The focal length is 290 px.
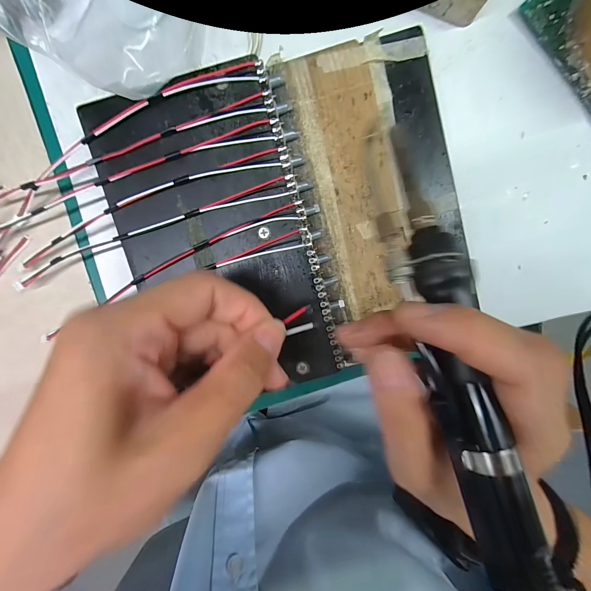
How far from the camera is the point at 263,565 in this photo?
0.641 feet

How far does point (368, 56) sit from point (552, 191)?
6.50 inches

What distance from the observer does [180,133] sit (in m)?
0.177

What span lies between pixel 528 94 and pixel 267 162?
193mm

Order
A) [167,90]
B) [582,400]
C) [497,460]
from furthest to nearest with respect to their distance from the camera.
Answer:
1. [582,400]
2. [167,90]
3. [497,460]

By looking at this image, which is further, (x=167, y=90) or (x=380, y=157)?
(x=380, y=157)

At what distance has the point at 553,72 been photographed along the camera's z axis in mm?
199

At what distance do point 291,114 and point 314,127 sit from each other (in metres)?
0.017

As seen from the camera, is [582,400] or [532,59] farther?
[582,400]

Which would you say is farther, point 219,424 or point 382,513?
point 382,513

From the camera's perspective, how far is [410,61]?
191mm

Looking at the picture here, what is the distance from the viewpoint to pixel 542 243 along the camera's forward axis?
21.5 cm

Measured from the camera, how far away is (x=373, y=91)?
190mm

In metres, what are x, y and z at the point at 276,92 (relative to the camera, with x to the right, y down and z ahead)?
(-0.012, -0.135, 0.190)

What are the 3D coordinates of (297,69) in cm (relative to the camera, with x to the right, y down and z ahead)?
(0.1, -15.0, 18.9)

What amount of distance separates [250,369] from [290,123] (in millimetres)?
166

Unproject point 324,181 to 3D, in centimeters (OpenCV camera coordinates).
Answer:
(2.0, -7.8, 19.7)

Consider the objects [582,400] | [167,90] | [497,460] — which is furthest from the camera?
[582,400]

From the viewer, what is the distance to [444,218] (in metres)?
0.203

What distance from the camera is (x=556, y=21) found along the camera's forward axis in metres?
0.193

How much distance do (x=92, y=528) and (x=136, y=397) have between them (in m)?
0.038

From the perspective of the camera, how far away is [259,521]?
0.721 ft

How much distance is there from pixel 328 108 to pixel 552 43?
162mm
